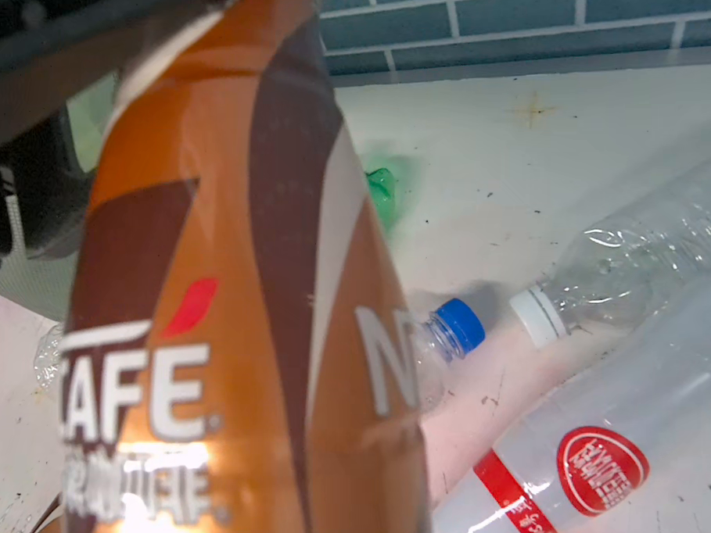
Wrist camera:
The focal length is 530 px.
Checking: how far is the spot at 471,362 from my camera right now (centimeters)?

35.5

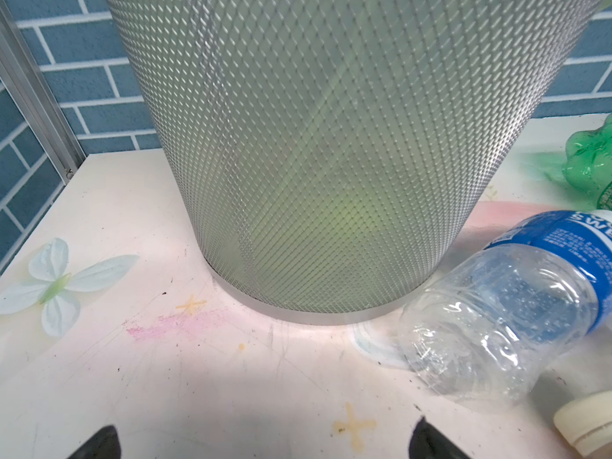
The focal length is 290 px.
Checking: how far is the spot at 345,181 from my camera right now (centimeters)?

12.9

